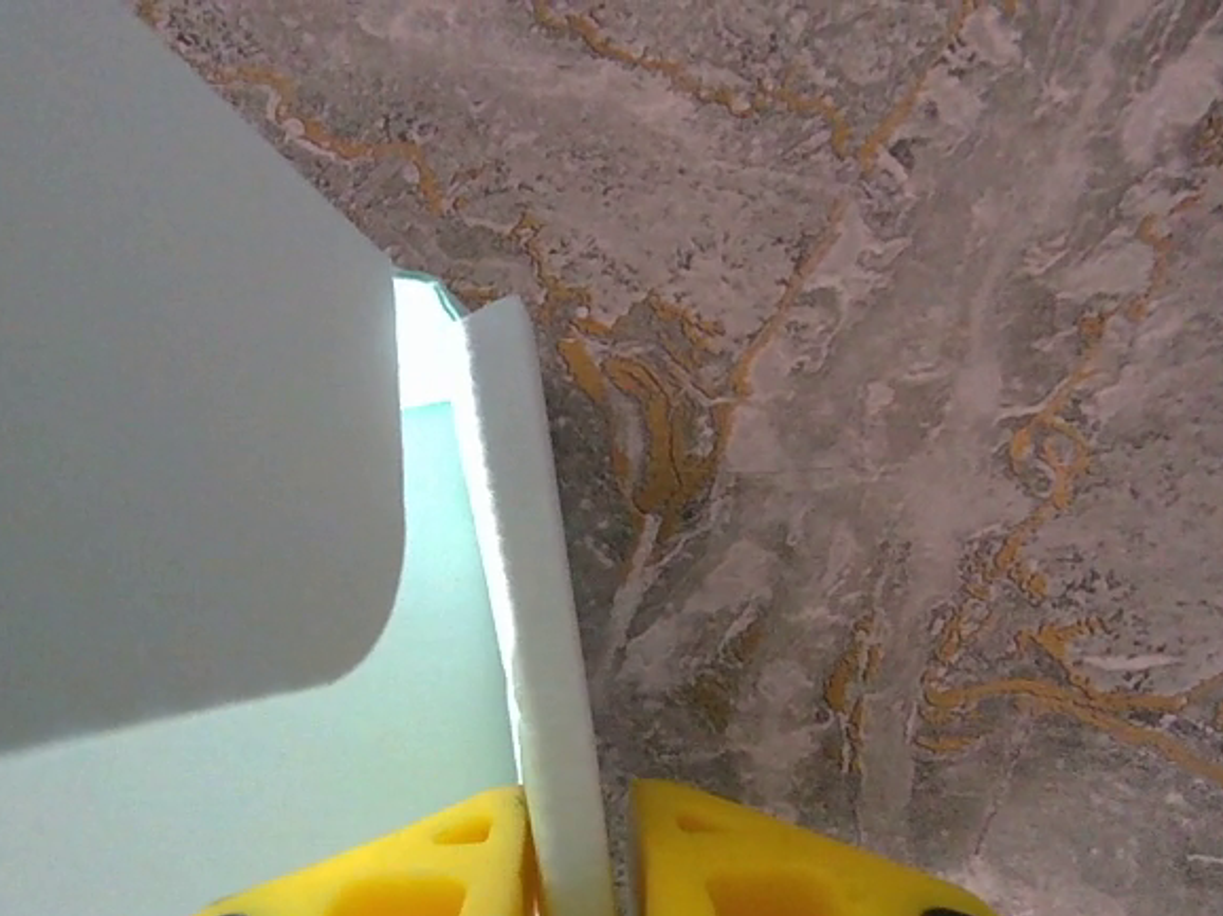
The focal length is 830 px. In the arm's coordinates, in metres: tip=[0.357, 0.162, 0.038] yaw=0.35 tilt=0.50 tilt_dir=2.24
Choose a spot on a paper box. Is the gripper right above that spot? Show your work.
Paper box: at (532, 614)
Going straight down, the gripper lands at: (585, 821)
Error right in the picture ≈ -0.002 m
Error up in the picture ≈ 0.025 m
Picture right, in the arm's axes = (cos(yaw), sin(yaw)) = (cos(0.35), sin(0.35)) = (0.939, 0.343)
Picture up, in the arm's axes = (-sin(yaw), cos(yaw)) = (-0.343, 0.939)
Move = error right · picture right + error up · picture up = -0.002 · (0.939, 0.343) + 0.025 · (-0.343, 0.939) = (-0.010, 0.023) m
Goal = tip + move = (0.357, 0.162) + (-0.010, 0.023) = (0.347, 0.185) m
Length of the move = √((-0.010)² + 0.023²) = 0.025 m
Lined up (within 0.02 m)? 0.025 ≥ 0.02, so no
